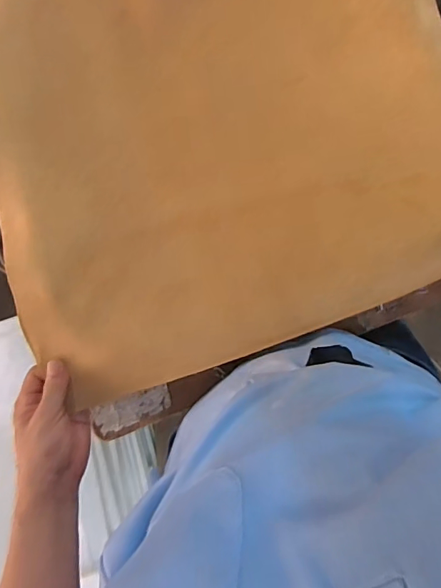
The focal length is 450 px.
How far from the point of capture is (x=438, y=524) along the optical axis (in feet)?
0.73

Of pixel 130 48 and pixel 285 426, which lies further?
pixel 130 48

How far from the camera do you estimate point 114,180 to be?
1.711ft

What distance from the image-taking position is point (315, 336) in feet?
1.77

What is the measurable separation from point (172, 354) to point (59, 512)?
188mm

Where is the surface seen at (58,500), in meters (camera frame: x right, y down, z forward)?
(-0.165, 0.204, 0.511)

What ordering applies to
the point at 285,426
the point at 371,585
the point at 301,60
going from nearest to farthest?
the point at 371,585, the point at 285,426, the point at 301,60

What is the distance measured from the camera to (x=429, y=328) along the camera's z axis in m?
1.31

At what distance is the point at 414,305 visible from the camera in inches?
23.17

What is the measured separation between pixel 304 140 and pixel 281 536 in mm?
412

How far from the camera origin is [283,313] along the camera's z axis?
533 mm

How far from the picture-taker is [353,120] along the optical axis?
0.51 m

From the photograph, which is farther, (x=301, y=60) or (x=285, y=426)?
(x=301, y=60)

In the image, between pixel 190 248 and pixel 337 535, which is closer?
pixel 337 535

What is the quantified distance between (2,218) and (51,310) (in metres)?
0.12

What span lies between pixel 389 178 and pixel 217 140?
0.21m

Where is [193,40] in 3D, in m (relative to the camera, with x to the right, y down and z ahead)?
(-0.033, -0.315, 0.507)

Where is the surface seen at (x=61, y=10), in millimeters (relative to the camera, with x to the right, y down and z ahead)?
(-199, -354, 512)

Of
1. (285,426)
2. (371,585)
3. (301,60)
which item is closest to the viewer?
(371,585)

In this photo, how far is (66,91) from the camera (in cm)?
51.2

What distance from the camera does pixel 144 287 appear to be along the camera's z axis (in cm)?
52.4

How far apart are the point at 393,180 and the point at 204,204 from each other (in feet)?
0.74

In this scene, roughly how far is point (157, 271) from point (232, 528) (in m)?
0.31
